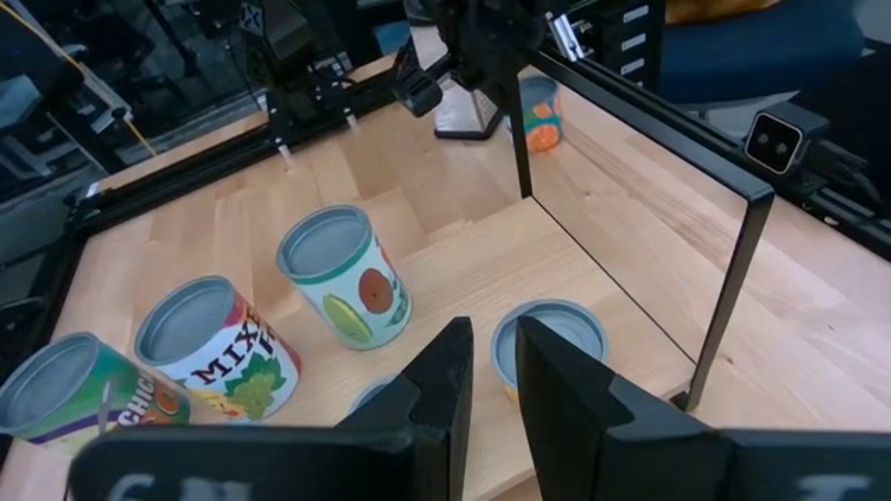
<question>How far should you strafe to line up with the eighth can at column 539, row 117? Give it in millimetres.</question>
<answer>Right 87 mm.</answer>
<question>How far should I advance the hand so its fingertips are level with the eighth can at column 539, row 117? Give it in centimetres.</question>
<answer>42.1 cm.</answer>
